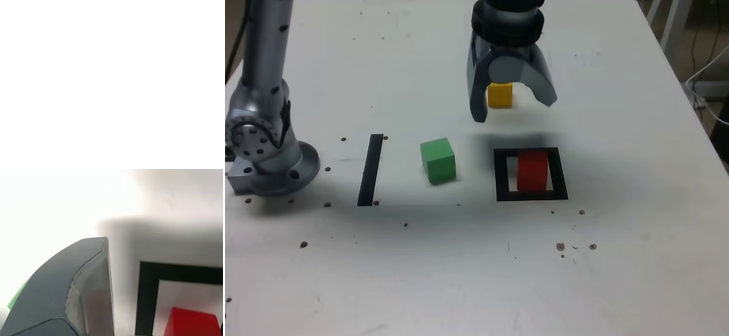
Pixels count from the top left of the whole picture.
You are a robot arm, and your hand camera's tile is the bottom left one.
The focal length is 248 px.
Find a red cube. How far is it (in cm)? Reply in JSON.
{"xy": [194, 326], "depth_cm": 20.9}
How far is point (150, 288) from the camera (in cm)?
22.1
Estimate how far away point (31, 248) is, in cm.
21.9
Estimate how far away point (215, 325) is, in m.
0.212
